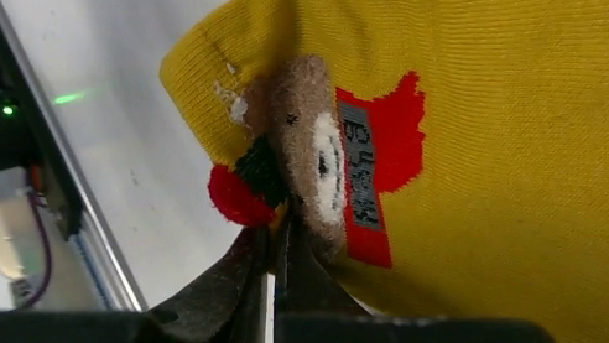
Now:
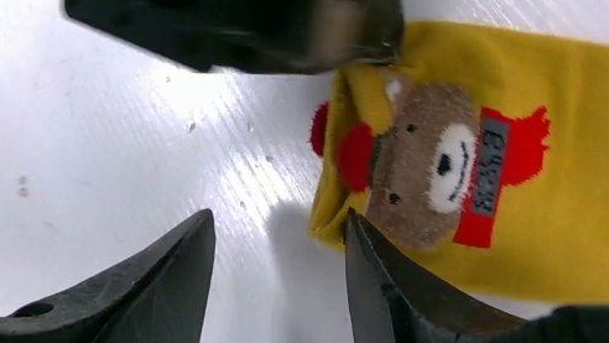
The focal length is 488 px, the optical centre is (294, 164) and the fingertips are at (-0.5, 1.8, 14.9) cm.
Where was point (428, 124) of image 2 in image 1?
[303, 112]
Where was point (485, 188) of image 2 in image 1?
[362, 195]
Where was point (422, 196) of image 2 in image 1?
[315, 201]
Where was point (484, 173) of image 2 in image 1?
[357, 176]
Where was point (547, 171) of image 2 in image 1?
[428, 171]
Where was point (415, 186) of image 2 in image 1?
[308, 189]
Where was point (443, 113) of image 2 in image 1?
[311, 97]
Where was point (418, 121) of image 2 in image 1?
[294, 110]
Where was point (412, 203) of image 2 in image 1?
[311, 209]
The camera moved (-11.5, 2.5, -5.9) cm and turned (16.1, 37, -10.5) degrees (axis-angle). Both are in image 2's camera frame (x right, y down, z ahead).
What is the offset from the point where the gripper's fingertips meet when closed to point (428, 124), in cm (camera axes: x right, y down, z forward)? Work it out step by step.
In image 1: (303, 112)
Lens distortion: small
With the camera's turn undone = (303, 112) rotated by (-16.1, -37, 10.5) degrees = (-64, 227)
Disparity in x = -64 - 428 = -492 px
Pixels from centre = -64 - 294 = -358 px
Depth = (focal length * move right - pixels from centre * move ahead) / disparity = (488 * (-11.5) - (-358) * (-5.9)) / (-492) = (-5612 - 2112.2) / (-492) = -7724.2 / (-492) = 15.7 cm
Right of the camera = (x - centre x) * depth / focal length = (428 - 294) * 15.7 / 488 = 4.3 cm
Down from the camera = (y - centre y) * depth / focal length = (124 - 164) * 15.7 / 488 = -1.3 cm
From the fingertips = (right, down, depth) - fingertips = (4.3, -1.3, 15.7) - (-0.5, 1.8, 14.9) = (4.8, -3.1, 0.8) cm
Between the fingers? no
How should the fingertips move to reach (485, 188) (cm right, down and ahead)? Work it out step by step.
In image 1: (362, 195)
Lens distortion: small
With the camera's turn undone = (362, 195) rotated by (-16.1, -37, 10.5) degrees = (-9, 340)
Disparity in x = -9 - 485 = -494 px
Pixels from centre = -9 - 294 = -303 px
Depth = (focal length * move right - pixels from centre * move ahead) / disparity = (488 * (-11.5) - (-303) * (-5.9)) / (-494) = (-5612 - 1787.7) / (-494) = -7399.7 / (-494) = 15.0 cm
Right of the camera = (x - centre x) * depth / focal length = (485 - 294) * 15.0 / 488 = 5.9 cm
Down from the camera = (y - centre y) * depth / focal length = (188 - 164) * 15.0 / 488 = 0.7 cm
From the fingertips = (right, down, depth) - fingertips = (5.9, 0.7, 15.0) - (-0.5, 1.8, 14.9) = (6.4, -1.1, 0.1) cm
Between the fingers? no
